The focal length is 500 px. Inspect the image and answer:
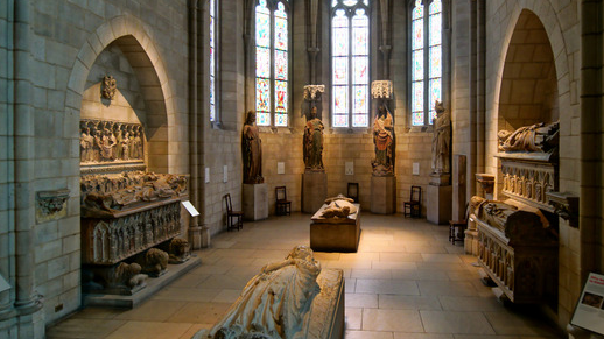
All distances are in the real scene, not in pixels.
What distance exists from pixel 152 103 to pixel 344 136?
8.31 m

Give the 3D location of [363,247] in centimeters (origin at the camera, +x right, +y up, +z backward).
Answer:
(122, -156, -982)

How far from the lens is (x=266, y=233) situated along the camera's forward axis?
38.1 feet

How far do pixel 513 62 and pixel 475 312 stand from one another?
4.01 meters

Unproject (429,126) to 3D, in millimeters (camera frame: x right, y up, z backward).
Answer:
(3894, 1305, -15118)

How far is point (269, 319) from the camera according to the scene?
342cm

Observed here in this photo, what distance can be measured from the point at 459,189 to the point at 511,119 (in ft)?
8.99

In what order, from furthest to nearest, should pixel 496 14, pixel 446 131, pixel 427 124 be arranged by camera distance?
1. pixel 427 124
2. pixel 446 131
3. pixel 496 14

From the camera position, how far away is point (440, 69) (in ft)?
48.7

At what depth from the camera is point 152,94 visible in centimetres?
872

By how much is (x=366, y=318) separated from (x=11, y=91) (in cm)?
436

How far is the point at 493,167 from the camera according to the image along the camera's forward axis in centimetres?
847

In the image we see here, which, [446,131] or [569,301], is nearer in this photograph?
[569,301]

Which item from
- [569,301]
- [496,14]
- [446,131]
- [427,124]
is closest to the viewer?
[569,301]

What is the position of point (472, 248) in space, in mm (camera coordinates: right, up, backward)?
(3173, -1472, -9068)

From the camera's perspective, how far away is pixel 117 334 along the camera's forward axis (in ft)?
17.5

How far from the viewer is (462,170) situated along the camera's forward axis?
34.9ft

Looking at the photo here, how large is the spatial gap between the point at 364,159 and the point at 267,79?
3902 mm

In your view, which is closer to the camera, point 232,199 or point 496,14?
point 496,14

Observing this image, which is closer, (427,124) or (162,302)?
(162,302)

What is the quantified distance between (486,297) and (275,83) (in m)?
10.7

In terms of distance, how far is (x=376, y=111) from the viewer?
15627 mm

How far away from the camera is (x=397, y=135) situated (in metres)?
15.5
